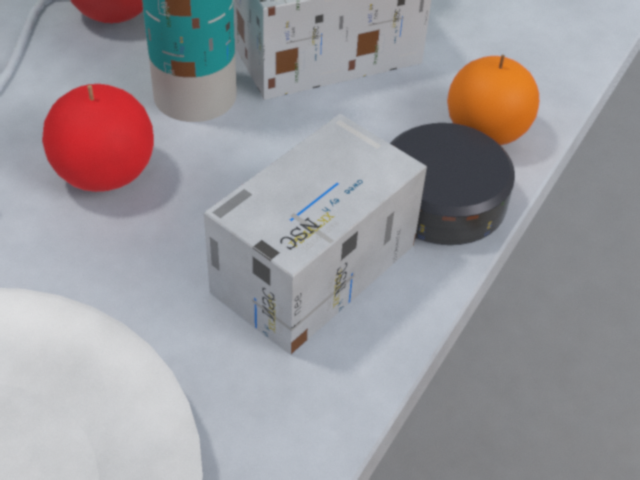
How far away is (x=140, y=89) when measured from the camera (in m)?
0.71

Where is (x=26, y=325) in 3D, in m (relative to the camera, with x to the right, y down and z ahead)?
(-0.165, 0.048, 0.550)

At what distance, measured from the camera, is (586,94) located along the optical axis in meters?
0.73

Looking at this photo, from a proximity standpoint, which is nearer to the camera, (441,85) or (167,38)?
(167,38)

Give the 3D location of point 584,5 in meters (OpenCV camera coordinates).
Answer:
(0.217, -0.192, 0.802)

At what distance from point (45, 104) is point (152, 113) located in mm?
77

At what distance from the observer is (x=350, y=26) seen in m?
0.69

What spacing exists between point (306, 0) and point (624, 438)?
1.09m

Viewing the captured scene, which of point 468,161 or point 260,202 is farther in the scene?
point 468,161

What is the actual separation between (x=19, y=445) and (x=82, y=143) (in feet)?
0.61

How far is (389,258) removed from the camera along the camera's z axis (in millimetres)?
599

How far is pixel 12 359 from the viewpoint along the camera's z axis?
1.780 ft

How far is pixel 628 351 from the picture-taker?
1626 mm

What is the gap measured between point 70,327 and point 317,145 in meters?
0.17

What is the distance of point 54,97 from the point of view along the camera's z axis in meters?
0.70

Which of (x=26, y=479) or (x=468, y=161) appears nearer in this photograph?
(x=26, y=479)

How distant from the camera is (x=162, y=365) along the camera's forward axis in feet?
1.73
